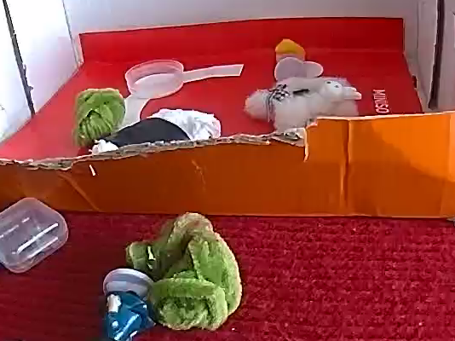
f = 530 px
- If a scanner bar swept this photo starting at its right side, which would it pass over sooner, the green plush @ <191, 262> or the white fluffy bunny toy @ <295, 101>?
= the white fluffy bunny toy
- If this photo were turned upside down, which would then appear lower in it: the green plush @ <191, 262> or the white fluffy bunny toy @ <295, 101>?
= the white fluffy bunny toy
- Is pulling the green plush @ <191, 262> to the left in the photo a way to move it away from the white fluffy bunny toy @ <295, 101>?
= yes
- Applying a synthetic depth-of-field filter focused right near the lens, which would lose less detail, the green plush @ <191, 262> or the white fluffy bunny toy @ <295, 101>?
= the green plush
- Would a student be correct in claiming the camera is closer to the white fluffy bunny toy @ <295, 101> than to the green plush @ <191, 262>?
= no
